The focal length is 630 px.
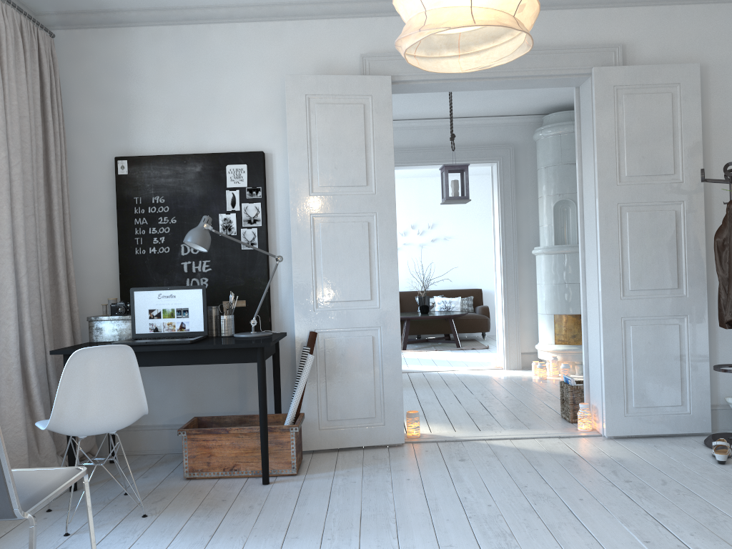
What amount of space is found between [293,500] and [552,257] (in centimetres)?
437

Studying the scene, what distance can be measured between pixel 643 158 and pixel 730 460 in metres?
1.85

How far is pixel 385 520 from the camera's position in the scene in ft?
9.22

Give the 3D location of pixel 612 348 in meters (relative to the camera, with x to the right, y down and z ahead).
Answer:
(1.55, 0.39, 4.00)

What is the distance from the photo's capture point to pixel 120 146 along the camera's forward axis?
4.08 metres

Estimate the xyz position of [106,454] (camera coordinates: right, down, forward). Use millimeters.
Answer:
(-1665, 1080, 4073)

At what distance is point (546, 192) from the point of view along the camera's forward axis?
6.68 metres

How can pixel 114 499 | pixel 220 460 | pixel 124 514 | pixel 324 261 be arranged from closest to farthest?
pixel 124 514 → pixel 114 499 → pixel 220 460 → pixel 324 261

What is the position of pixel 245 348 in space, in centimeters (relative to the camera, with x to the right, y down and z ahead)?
(-64, 33, 337)

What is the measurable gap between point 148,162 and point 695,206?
11.4 ft

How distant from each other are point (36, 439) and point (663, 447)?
11.8 ft

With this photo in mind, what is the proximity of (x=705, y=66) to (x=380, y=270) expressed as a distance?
2.46 meters

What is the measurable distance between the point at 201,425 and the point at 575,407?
2559 millimetres

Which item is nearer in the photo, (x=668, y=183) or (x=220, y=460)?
(x=220, y=460)

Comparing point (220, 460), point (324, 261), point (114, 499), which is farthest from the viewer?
point (324, 261)

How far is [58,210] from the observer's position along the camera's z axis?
379 centimetres

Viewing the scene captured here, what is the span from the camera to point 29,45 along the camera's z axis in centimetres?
367

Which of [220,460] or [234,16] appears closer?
[220,460]

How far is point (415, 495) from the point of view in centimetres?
312

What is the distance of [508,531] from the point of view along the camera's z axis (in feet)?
8.65

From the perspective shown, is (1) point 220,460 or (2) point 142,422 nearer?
(1) point 220,460

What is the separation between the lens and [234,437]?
3.49 metres

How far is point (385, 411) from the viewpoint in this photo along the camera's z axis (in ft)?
13.1
